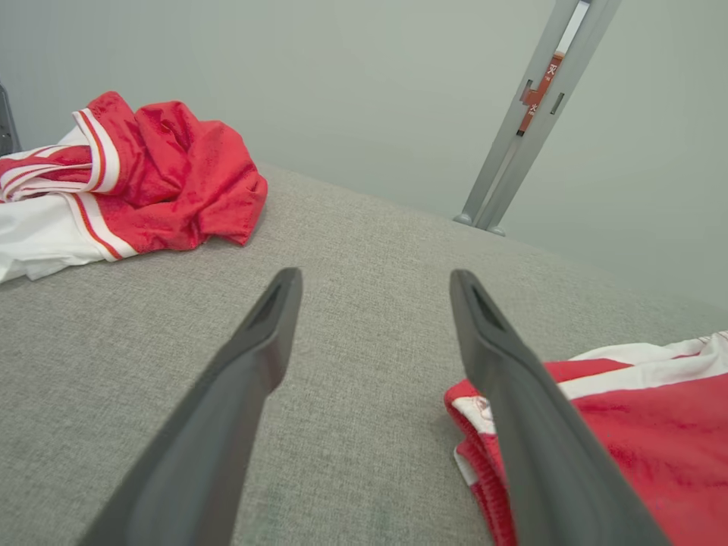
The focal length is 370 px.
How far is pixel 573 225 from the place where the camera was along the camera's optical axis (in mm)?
708

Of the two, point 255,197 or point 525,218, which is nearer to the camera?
point 255,197

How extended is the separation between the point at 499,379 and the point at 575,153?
692 mm

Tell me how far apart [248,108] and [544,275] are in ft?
1.947

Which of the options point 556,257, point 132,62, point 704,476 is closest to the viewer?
point 704,476

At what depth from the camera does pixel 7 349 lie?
7.32 inches

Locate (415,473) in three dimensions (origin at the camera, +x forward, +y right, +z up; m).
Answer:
(0.186, 0.026, -0.100)

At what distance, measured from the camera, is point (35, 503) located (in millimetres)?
145

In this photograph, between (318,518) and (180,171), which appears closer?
(318,518)

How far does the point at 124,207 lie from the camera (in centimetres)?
26.4

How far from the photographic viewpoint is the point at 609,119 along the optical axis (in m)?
0.591

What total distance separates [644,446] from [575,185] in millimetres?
568

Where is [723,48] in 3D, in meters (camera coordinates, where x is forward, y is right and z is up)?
(0.509, 0.539, 0.335)

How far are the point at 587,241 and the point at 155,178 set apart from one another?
0.749m

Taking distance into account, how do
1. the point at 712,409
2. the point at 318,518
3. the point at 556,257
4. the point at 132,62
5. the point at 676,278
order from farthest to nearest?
the point at 676,278 → the point at 132,62 → the point at 556,257 → the point at 712,409 → the point at 318,518

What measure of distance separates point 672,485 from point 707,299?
0.784m

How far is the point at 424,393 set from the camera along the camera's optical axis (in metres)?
0.222

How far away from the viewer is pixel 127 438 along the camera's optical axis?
16.9 centimetres

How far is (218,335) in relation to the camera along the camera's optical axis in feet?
0.720

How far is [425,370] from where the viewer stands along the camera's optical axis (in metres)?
0.235

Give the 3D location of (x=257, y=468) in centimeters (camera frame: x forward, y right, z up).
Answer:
(17.2, -4.9, -9.0)

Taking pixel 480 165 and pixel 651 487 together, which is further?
pixel 480 165

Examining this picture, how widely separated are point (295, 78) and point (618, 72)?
52.6cm
